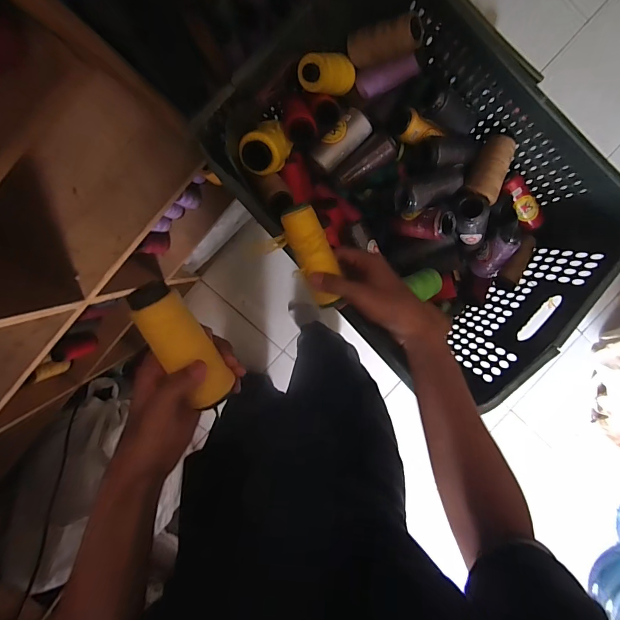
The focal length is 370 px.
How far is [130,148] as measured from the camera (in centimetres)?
61.4

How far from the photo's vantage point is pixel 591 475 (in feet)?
4.628

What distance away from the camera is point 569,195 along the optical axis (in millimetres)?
533

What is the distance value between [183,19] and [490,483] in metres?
0.545

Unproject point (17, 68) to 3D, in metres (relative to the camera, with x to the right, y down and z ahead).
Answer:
(-0.226, -0.190, 0.297)

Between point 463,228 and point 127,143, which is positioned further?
point 127,143

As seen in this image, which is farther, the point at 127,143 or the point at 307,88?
the point at 127,143

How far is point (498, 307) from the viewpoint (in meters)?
0.617

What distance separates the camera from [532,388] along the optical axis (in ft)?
4.675

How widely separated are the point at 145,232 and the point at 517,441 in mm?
1622

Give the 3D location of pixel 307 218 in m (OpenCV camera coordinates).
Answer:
(0.000, -0.093, 0.357)

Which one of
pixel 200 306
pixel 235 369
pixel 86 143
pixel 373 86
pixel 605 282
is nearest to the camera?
pixel 235 369

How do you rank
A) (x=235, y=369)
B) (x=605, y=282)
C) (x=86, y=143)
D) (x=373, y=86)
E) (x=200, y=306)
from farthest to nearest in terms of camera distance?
(x=200, y=306)
(x=86, y=143)
(x=373, y=86)
(x=605, y=282)
(x=235, y=369)

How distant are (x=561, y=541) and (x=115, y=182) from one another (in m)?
2.001

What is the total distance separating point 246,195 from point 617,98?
1412 mm

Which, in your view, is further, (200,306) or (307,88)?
(200,306)

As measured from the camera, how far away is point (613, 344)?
1.079 meters

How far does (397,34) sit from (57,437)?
1198 millimetres

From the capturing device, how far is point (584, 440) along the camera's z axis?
1368 mm

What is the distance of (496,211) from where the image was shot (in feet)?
1.838

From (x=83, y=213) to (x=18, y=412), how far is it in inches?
20.29

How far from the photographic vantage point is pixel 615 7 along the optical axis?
1.007 meters

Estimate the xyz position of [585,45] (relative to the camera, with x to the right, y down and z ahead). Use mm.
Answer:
(938, -903, 1067)
